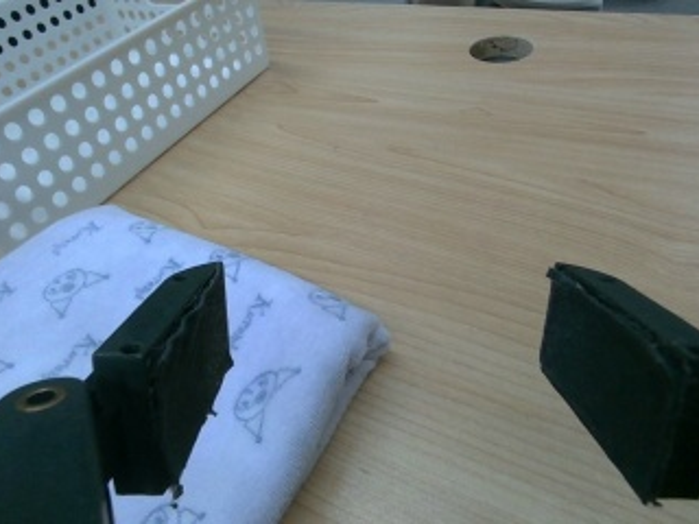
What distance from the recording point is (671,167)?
26.0cm

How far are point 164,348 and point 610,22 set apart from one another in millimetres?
453

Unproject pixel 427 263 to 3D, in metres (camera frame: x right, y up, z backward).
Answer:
(0.039, -0.001, -0.236)

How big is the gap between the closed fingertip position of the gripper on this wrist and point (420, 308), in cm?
10.9

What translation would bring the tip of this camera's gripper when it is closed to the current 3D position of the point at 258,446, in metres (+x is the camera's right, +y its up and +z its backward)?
(-0.037, -0.053, -0.039)

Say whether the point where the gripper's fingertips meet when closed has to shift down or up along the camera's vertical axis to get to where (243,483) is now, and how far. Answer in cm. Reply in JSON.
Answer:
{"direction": "down", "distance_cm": 6.2}

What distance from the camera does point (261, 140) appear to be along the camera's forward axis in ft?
1.105

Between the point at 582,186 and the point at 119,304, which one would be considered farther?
the point at 582,186

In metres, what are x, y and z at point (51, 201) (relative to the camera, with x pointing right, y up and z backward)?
(-0.175, 0.035, -0.275)

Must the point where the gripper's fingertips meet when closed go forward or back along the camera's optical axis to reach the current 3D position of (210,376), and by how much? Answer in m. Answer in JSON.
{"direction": "back", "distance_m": 0.025}

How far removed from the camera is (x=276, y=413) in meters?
0.158

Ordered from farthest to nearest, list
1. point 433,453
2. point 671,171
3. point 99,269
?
point 671,171 → point 99,269 → point 433,453

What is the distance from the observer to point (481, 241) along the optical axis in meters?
0.241

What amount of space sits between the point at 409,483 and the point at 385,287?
9.1 cm

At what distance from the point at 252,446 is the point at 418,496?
0.195ft

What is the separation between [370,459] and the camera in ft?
0.569

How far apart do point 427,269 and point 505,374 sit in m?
0.065

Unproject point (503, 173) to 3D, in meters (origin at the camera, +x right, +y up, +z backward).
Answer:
(0.089, 0.051, -0.275)

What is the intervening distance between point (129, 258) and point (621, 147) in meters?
0.278

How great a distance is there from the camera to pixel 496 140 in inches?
11.73

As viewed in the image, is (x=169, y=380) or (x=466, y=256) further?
(x=466, y=256)

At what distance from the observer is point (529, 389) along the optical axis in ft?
0.602

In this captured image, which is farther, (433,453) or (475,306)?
(475,306)

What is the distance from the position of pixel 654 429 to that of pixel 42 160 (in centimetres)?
30.3

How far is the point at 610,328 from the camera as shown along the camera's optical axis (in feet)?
0.251

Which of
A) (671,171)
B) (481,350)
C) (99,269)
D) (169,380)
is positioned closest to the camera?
(169,380)

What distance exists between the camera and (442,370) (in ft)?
0.638
